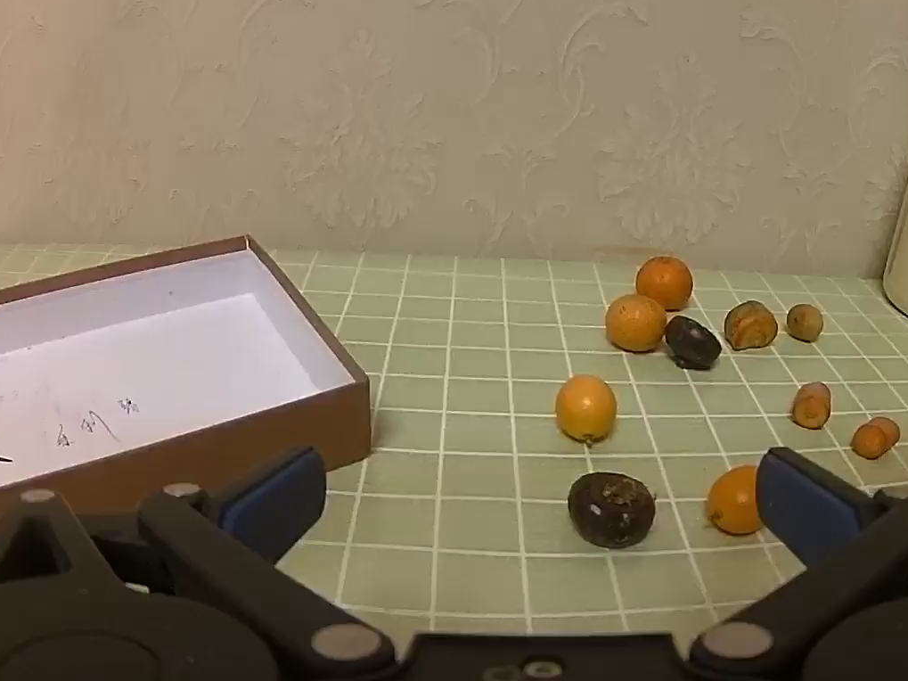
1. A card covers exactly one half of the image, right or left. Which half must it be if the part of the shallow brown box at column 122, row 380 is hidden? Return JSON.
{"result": "left"}
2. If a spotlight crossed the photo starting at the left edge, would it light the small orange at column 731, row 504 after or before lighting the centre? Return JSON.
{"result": "after"}
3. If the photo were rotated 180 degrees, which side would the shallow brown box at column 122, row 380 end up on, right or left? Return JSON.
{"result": "right"}
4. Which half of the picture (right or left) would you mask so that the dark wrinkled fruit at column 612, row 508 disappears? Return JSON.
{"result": "right"}
